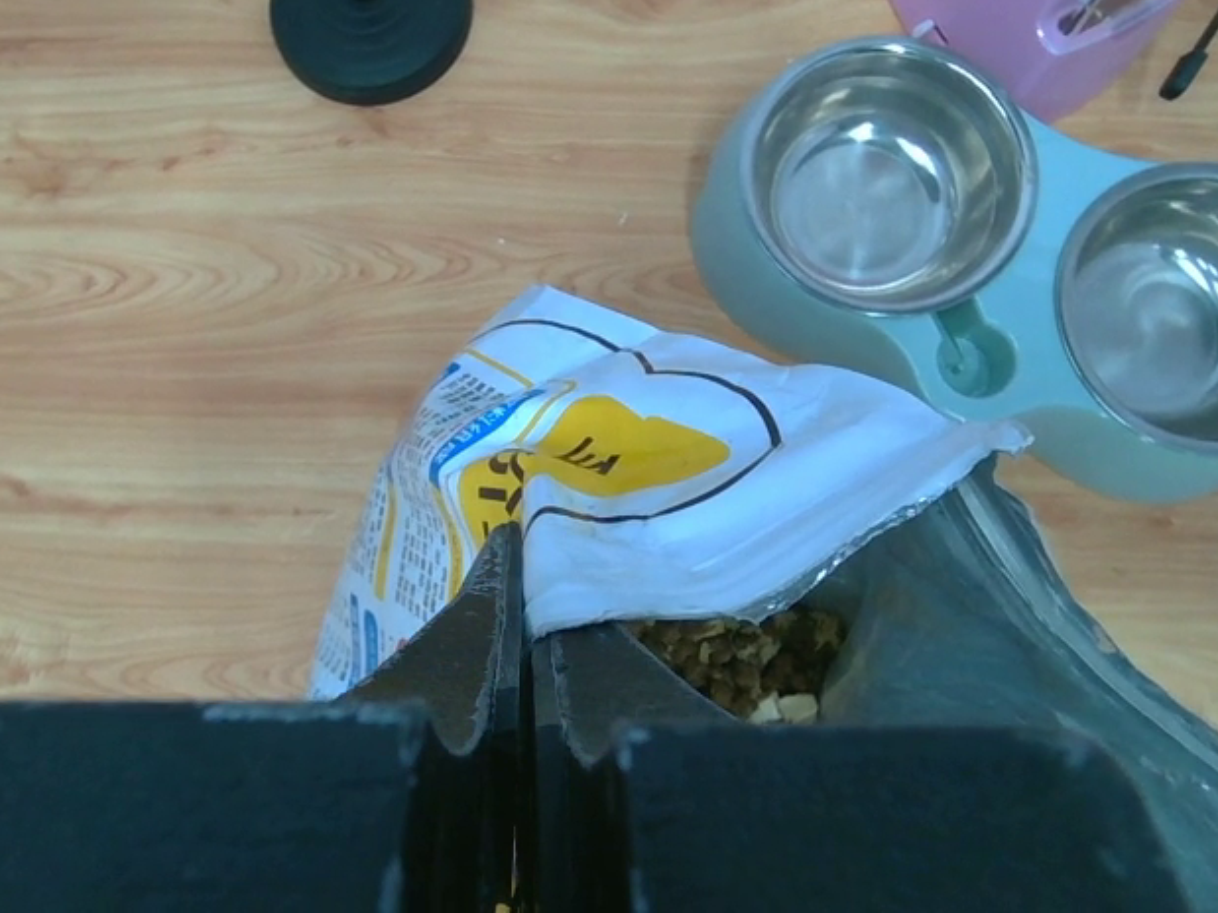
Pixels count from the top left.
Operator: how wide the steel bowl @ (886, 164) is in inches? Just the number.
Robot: 5.1
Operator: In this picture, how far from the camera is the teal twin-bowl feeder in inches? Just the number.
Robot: 16.2
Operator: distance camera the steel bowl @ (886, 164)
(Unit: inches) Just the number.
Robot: 16.7
